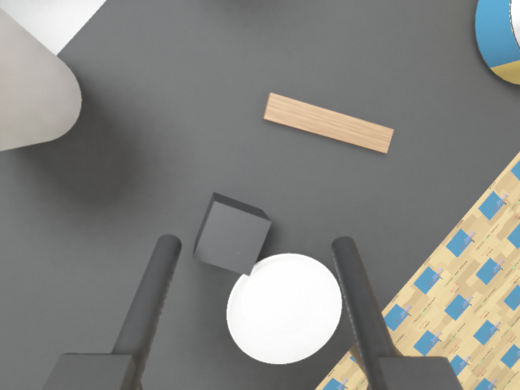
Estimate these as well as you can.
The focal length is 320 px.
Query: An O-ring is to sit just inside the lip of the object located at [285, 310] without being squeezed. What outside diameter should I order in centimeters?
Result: 7.5
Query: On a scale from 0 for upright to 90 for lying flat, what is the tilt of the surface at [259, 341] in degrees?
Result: 42
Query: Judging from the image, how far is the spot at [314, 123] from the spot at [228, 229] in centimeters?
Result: 8.8
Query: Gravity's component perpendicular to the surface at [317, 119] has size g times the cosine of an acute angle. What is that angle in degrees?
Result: 0
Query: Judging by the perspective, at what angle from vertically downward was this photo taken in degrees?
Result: 13
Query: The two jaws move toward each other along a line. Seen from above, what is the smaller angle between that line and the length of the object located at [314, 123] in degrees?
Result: 14
